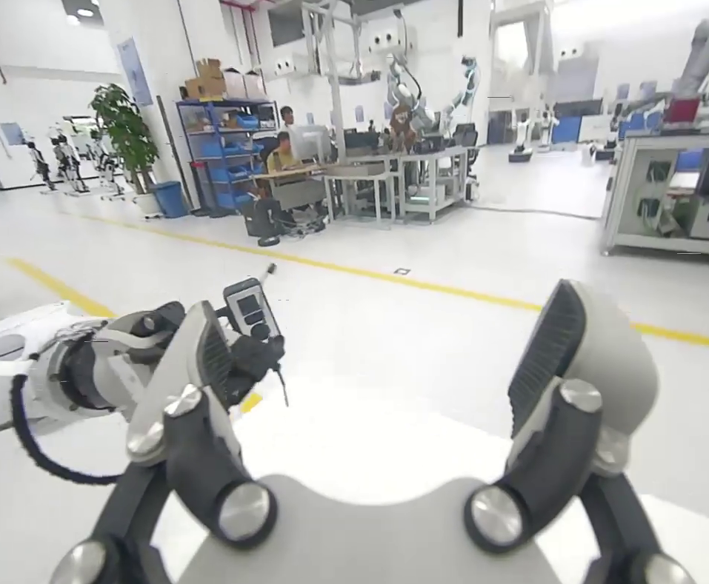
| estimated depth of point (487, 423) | 4.6 ft. |
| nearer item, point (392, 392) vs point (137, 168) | Point (392, 392). |
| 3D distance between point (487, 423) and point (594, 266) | 6.3 ft. |
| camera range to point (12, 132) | 18.5 ft. |
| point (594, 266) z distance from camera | 8.3 ft. |
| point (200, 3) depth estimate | 15.0 ft. |
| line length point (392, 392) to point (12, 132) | 25.2 ft. |
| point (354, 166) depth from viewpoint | 13.8 ft. |
